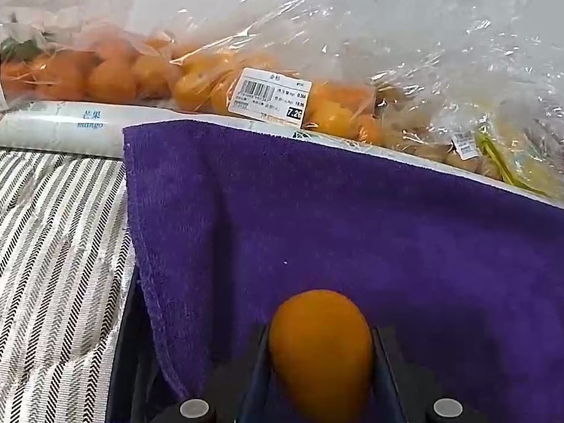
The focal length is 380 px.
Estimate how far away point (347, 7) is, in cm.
25.5
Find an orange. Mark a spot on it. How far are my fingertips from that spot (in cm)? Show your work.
Where the fingertips would meet: at (318, 339), depth ≈ 13.1 cm
Orange: at (320, 345), depth ≈ 10.2 cm
Forward = object depth - fingertip depth = 10.2 - 13.1 = -2.9 cm
Right of the fingertips ≈ 0.0 cm
Down from the fingertips ≈ -0.6 cm
Distance = sqrt(forward^2 + right^2 + down^2) = sqrt((-2.9)^2 + 0.0^2 + (-0.6)^2) = 3.0 cm
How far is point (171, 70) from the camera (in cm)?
25.8
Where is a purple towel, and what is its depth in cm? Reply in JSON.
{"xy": [504, 292], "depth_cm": 21.7}
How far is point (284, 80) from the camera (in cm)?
25.2
